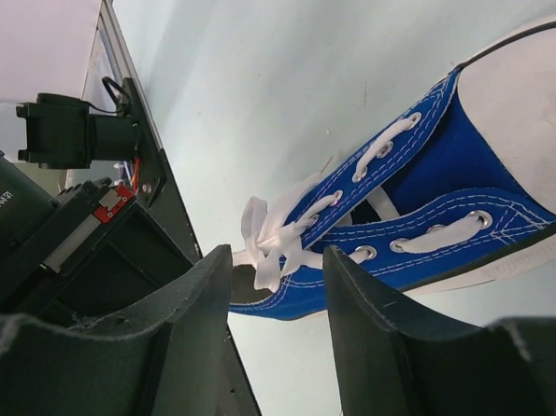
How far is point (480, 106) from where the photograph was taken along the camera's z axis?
0.138 meters

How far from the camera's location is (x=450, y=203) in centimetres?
14.6

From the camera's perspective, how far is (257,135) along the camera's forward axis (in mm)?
318

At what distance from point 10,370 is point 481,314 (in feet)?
0.656

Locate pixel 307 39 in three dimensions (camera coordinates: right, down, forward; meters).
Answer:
(0.022, -0.123, 0.266)

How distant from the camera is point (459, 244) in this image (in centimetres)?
15.5

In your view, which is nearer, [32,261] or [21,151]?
[32,261]

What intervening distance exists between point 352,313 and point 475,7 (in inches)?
6.74

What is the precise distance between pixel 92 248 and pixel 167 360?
0.411 ft

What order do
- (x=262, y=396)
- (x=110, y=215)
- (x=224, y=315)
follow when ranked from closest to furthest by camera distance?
(x=224, y=315)
(x=110, y=215)
(x=262, y=396)

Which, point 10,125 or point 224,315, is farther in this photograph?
point 10,125

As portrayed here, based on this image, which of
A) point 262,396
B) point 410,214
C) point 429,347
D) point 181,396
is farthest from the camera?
point 262,396

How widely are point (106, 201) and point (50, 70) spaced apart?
0.701m

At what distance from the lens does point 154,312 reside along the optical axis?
0.080 metres

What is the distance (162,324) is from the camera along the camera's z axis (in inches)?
2.77

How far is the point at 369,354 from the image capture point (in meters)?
0.073

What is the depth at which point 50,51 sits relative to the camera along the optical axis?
2.229 feet

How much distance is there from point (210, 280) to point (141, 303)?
0.021 metres

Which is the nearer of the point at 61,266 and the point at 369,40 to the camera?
the point at 61,266

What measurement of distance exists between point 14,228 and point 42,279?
25 millimetres

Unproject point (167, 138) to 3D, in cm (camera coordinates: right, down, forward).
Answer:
(-13.9, -8.8, 46.1)

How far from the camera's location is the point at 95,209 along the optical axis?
0.170 metres

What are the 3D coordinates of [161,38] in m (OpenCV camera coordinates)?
(-0.149, -0.216, 0.464)
